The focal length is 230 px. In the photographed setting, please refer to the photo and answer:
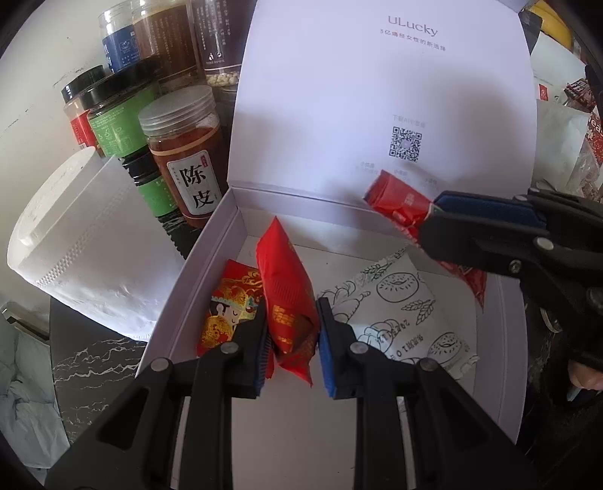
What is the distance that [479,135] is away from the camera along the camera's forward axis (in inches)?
4.04

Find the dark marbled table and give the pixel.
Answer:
(94, 361)

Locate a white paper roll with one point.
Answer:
(86, 241)

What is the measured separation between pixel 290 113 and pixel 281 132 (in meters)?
0.01

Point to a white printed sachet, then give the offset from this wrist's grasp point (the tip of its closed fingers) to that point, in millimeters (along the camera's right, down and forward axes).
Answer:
(400, 301), offset (62, 0, -9)

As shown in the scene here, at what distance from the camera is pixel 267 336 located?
0.287ft

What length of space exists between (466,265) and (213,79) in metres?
0.21

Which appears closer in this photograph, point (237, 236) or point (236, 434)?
point (236, 434)

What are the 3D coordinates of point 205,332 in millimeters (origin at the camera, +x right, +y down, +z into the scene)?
(-58, 59, 136)

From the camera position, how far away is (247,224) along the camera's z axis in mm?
185

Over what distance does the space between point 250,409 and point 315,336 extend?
0.08 m

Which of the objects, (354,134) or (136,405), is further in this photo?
(354,134)

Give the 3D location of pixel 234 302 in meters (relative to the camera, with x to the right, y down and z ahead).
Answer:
(-0.037, 0.038, 0.139)

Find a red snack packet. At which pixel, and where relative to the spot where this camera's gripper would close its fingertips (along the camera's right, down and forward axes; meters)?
(288, 297), offset (-0.002, -0.012, -0.040)

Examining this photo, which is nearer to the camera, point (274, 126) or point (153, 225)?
point (153, 225)

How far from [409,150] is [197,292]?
0.16 metres

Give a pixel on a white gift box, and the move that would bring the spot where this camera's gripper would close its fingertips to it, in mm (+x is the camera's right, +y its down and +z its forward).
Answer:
[210,248], offset (-54, -30, 14)

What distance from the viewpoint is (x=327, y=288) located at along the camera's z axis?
16.9 cm

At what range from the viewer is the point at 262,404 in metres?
0.12

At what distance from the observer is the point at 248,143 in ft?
0.47

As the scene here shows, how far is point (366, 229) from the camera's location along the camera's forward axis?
155 millimetres

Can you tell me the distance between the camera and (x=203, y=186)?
17.1 centimetres
